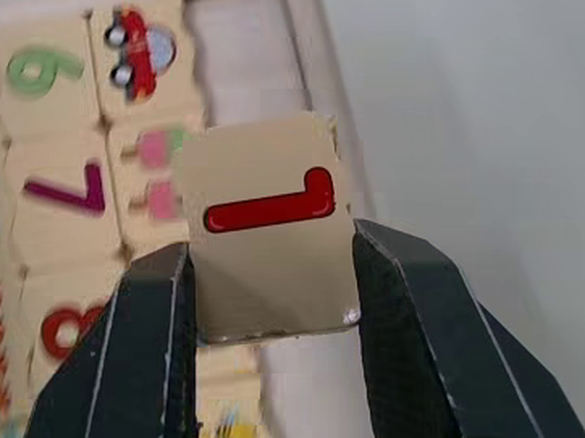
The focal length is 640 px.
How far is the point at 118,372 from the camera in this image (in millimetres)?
66

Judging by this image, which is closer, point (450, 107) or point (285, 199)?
point (285, 199)

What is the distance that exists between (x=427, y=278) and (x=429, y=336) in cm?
1.1

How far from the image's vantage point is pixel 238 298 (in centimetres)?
9.6

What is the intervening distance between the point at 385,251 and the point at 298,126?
0.087 feet

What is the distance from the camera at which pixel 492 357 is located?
0.229 ft

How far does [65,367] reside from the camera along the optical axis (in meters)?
0.067

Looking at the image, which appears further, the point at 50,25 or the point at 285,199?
the point at 50,25

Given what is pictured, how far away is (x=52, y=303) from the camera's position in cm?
15.6

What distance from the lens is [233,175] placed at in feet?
0.330

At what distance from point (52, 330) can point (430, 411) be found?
11.4 cm

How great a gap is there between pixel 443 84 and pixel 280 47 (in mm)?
47

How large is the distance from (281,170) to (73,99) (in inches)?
3.67

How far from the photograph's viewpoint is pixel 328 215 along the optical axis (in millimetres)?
98

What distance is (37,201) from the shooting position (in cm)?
16.2

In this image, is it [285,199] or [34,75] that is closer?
[285,199]

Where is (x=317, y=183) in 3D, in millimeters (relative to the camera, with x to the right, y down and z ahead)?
(4, -5, 100)

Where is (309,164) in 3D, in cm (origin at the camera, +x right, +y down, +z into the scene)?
(0.2, -0.9, 10.1)

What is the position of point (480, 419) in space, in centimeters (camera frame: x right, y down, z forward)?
(1.8, 1.9, 6.4)

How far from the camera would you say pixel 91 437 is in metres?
0.060

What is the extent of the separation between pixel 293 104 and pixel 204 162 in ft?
0.263
